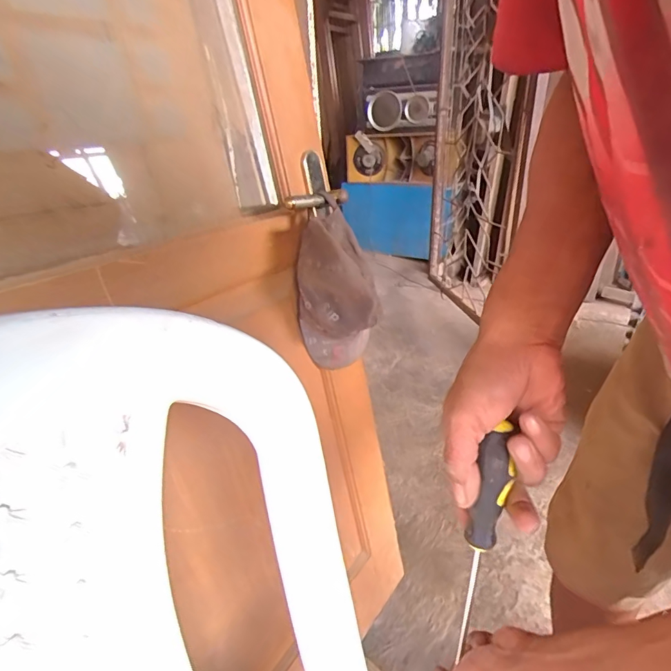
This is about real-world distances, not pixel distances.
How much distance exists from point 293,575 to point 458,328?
2.058 metres

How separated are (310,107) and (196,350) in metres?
0.573

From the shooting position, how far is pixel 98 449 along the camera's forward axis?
26.1cm

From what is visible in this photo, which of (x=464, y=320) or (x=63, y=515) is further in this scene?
(x=464, y=320)

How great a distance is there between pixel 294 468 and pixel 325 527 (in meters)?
0.071

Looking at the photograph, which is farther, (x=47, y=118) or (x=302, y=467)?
(x=47, y=118)

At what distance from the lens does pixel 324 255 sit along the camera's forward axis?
62.6cm

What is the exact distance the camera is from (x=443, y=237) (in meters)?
2.538

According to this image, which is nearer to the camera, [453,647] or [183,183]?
[183,183]

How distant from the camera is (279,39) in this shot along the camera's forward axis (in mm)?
663

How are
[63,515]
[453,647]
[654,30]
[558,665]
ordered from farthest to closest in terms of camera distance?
[453,647], [558,665], [63,515], [654,30]

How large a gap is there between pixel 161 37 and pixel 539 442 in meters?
0.638

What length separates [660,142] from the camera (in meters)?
0.193

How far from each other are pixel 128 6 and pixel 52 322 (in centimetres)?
48.0

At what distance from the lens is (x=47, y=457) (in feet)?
0.775

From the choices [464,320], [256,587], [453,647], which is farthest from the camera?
[464,320]

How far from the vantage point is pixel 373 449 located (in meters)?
0.912

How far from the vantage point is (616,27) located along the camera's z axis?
18.8 centimetres

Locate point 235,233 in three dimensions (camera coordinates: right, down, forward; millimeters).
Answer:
(-139, -141, 615)

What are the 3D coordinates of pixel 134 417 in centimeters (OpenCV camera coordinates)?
(-12.5, 5.1, 27.5)

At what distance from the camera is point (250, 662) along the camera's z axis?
67.4 cm

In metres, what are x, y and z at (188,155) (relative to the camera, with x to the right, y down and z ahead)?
(-0.193, -0.236, 0.583)

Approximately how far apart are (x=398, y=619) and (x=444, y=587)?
153 mm
